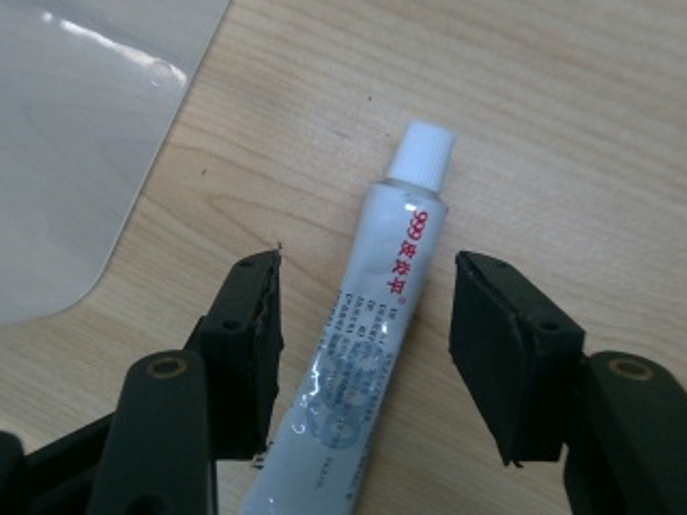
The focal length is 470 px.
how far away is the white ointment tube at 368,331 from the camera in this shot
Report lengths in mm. 122
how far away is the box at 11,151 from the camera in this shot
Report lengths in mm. 144
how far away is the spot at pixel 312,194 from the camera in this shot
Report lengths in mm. 139
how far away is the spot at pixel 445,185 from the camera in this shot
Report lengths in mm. 137
